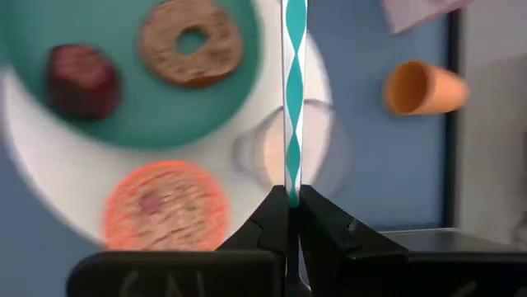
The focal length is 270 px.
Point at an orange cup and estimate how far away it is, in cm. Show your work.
Location: (425, 90)
Edges: (426, 63), (426, 114)
Size in pixels = 114 - 63 = 51 px
Actual size ~ 7.3 cm
Distance = focal length * actual size / size in pixels = 270 * 7.3 / 51 = 38.6 cm
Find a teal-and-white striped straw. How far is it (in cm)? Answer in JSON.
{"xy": [293, 44], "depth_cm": 8.1}
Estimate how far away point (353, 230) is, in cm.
6.7
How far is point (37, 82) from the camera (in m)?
0.256
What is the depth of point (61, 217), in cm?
27.8
